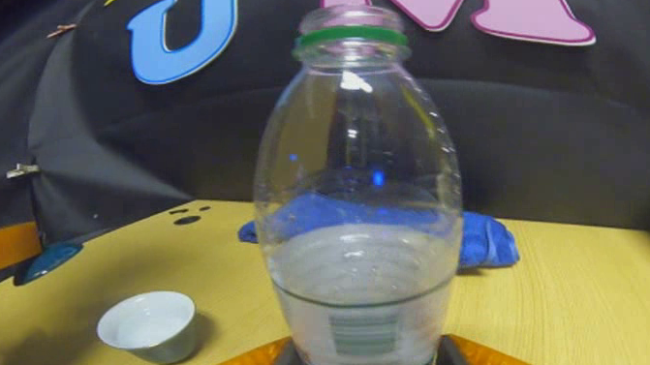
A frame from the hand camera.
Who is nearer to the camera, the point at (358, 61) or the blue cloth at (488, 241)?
That would be the point at (358, 61).

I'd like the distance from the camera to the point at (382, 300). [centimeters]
Maybe 8.7 cm.

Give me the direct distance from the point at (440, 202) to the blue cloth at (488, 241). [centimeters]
Somewhere around 24.5 cm.

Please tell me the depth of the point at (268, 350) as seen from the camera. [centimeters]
Somewhere near 12.1 cm.

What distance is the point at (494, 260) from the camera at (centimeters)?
28.0 cm.

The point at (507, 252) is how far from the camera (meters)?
Roughly 0.286 m.

